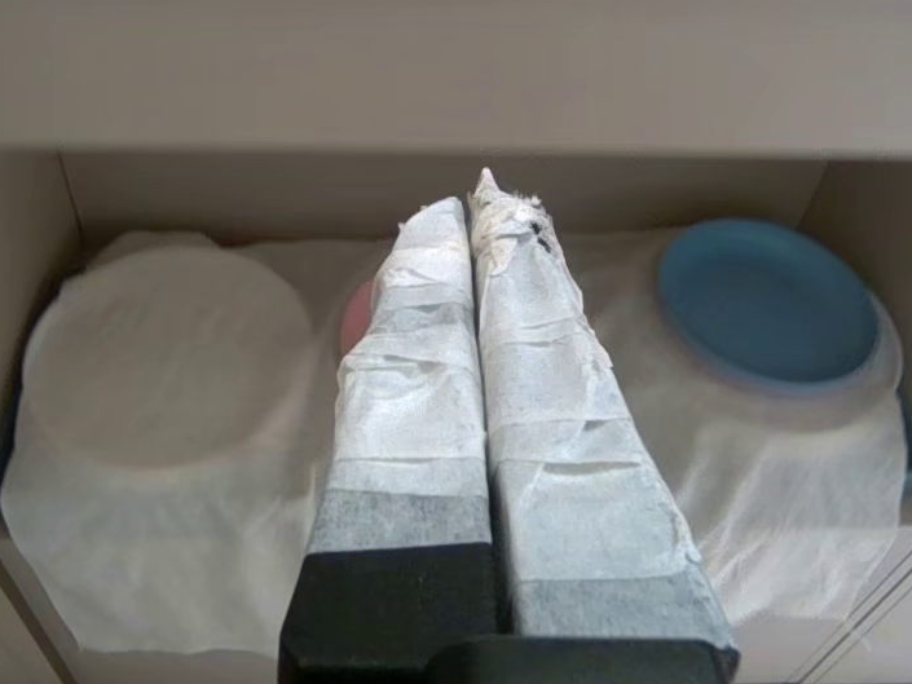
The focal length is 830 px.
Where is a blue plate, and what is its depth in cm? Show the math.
Location: (767, 304)
Opposite edges: (663, 255), (868, 357)
Size in pixels = √((868 - 663)² + (357 - 255)²) = 229 px
Real size ≈ 18.7 cm
Distance from the camera = focal length · real size / size in pixels = 830 · 18.7 / 229 = 67.8 cm
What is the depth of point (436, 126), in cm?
37.9
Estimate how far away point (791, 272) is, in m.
0.77
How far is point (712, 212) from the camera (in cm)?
87.4
